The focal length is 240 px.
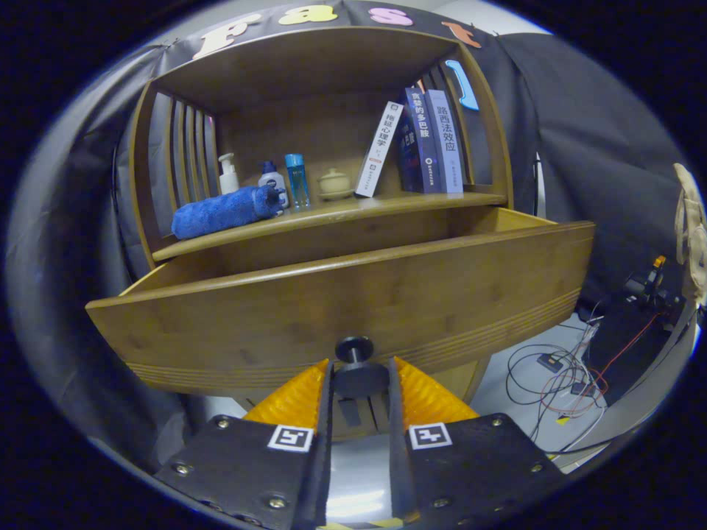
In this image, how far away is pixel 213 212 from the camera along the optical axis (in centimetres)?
31.4

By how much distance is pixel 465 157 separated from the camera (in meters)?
0.372

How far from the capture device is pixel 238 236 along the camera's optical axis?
28.2 cm

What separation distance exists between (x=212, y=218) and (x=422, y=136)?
1.315 feet

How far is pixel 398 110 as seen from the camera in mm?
394

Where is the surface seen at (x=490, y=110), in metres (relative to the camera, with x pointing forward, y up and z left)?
(0.252, 0.281, -0.208)

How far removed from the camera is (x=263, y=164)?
0.560 m

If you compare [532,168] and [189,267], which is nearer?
[189,267]

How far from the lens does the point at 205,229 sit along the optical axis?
0.322m

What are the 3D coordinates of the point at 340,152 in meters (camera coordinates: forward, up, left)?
(0.579, 0.343, 0.037)

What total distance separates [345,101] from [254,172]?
0.337 meters

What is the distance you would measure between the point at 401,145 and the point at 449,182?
0.588 ft

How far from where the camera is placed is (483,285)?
0.143 m

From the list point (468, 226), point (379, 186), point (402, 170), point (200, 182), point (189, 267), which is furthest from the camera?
point (379, 186)

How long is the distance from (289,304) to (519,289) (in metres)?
0.162

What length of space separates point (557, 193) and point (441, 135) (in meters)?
0.828

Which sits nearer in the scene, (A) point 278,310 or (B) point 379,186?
(A) point 278,310

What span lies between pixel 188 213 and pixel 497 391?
0.873 metres

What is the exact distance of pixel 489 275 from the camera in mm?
142

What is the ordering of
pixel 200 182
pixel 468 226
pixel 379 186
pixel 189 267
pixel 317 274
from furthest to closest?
pixel 379 186 → pixel 200 182 → pixel 468 226 → pixel 189 267 → pixel 317 274

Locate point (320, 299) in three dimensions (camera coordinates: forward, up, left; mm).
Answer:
(138, -23, 19)

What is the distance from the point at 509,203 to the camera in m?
0.300

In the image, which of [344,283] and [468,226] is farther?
[468,226]
